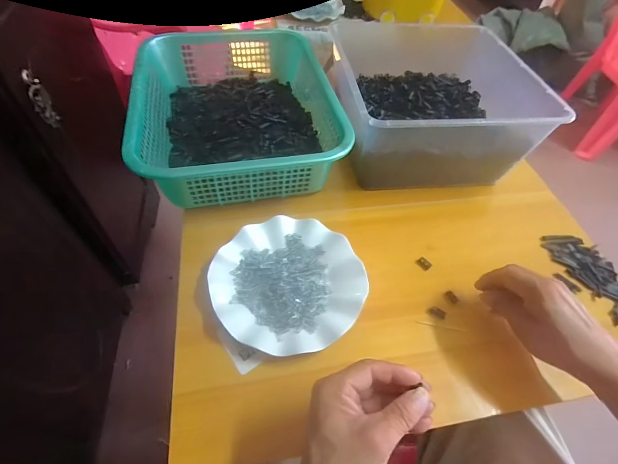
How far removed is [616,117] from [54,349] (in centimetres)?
193.0

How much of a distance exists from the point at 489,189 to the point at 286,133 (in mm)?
347

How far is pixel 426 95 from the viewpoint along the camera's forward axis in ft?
2.044

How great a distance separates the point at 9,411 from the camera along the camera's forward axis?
1.728 ft

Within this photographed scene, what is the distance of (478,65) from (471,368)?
1.752 ft

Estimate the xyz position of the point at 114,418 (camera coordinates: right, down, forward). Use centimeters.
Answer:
(-44.8, 42.9, 78.1)

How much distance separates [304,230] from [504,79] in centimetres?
43.5

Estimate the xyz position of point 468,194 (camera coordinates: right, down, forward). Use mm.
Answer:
(265, -63, 563)

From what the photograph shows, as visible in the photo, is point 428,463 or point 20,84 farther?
point 20,84

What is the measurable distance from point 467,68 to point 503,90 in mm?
104

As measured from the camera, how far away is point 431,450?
16.77 inches

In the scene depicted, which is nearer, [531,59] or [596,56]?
[596,56]

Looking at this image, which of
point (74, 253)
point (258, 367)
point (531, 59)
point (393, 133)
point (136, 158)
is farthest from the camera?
point (531, 59)

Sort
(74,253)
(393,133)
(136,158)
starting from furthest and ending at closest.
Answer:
(74,253)
(393,133)
(136,158)

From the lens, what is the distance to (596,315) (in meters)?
0.439

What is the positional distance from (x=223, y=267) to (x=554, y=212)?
50.7 cm

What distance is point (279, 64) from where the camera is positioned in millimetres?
675

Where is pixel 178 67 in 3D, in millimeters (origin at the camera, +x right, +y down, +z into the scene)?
(-247, -311, 641)

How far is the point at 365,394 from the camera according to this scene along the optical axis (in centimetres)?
30.2

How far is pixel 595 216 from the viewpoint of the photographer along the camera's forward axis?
156.1 cm

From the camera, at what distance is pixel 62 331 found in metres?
0.648

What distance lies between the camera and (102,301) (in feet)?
2.496
